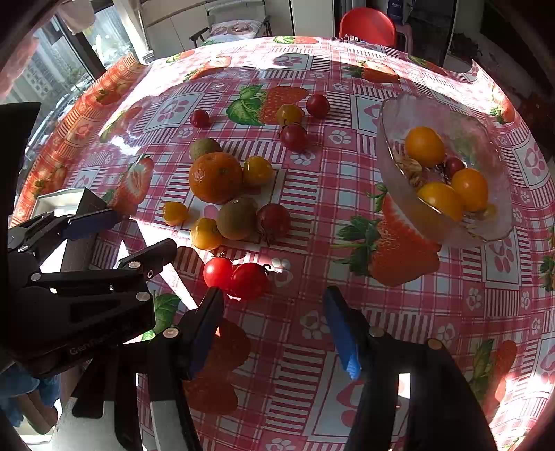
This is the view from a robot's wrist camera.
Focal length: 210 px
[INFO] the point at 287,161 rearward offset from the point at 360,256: 3.4 centimetres
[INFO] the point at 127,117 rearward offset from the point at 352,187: 10.0 centimetres
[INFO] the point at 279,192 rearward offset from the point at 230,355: 3.5 centimetres
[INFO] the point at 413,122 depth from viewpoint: 13.0 centimetres
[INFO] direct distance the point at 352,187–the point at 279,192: 5.5 centimetres
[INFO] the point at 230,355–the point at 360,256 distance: 10.6 centimetres
